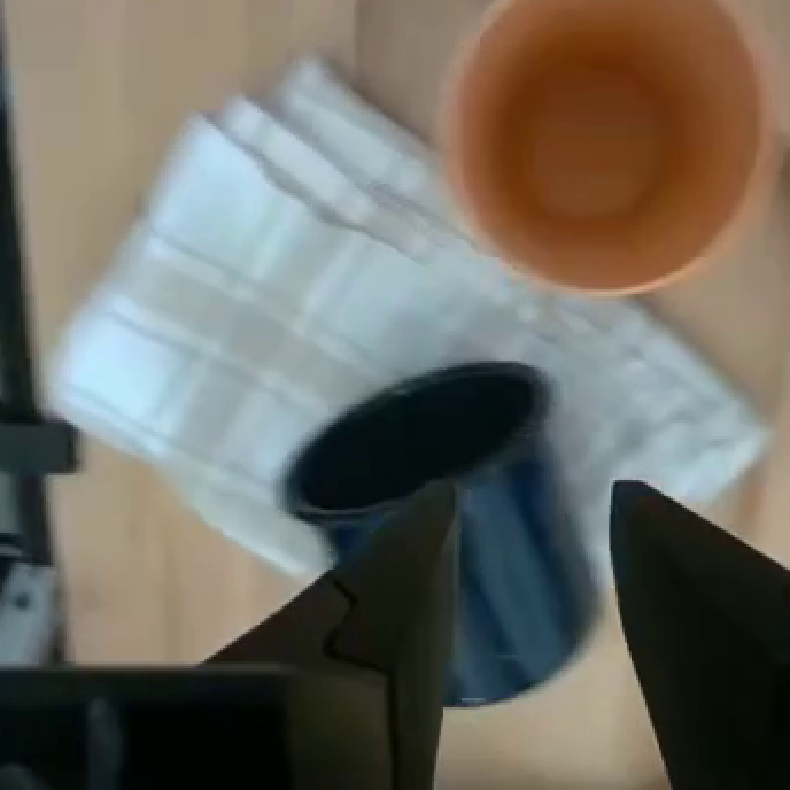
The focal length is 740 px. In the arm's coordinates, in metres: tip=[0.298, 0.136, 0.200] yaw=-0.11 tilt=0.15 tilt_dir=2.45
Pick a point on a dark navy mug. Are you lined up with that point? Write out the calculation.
Dark navy mug: pixel (515, 566)
Going straight down, the gripper lands at: (558, 294)
Error right in the picture ≈ -0.010 m
Error up in the picture ≈ -0.074 m
Picture right, in the arm's axes = (cos(yaw), sin(yaw)) = (cos(-0.11), sin(-0.11)) = (0.994, -0.110)
Picture up, in the arm's axes = (-sin(yaw), cos(yaw)) = (0.110, 0.994)
Move = error right × picture right + error up × picture up = -0.010 × (0.994, -0.110) + (-0.074) × (0.110, 0.994) = (-0.018, -0.072) m
New position = tip + move = (0.298, 0.136) + (-0.018, -0.072) = (0.280, 0.064) m
Distance to move = √((-0.018)² + (-0.072)²) = 0.074 m
Lined up (within 0.02 m)? 0.074 ≥ 0.02, so no
